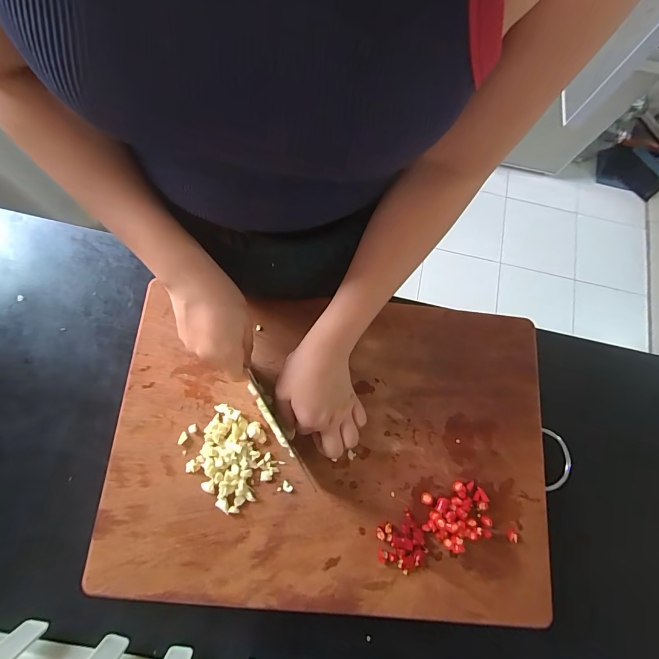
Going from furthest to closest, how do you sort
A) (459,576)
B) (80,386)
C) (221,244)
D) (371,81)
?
(80,386) > (459,576) > (221,244) > (371,81)

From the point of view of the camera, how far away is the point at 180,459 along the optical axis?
39.2 cm

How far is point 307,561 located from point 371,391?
19.5 cm

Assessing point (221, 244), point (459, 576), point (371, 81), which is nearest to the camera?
point (371, 81)

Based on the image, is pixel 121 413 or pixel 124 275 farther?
pixel 124 275

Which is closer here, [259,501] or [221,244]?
[221,244]

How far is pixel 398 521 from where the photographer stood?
395mm

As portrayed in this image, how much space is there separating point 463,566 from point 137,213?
47.7 centimetres

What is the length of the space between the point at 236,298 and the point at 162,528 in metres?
0.257

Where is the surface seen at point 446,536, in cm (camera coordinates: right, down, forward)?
(12.7, 22.4, 39.3)

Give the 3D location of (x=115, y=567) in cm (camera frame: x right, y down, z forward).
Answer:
(-22.1, 24.6, 36.4)

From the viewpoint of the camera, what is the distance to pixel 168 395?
1.340 feet

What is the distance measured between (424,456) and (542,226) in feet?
4.746

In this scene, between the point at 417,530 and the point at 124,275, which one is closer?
the point at 417,530

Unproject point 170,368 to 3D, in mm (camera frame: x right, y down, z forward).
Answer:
(-188, 46, 417)

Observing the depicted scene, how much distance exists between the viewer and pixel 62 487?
0.398m

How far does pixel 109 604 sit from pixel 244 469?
20.4 cm

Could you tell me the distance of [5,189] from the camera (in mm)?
871

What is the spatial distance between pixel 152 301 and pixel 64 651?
0.367 m

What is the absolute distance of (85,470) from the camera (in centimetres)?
40.6

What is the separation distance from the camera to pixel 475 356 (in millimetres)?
455

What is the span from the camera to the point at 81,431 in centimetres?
41.4

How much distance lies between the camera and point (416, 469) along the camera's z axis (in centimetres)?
41.3
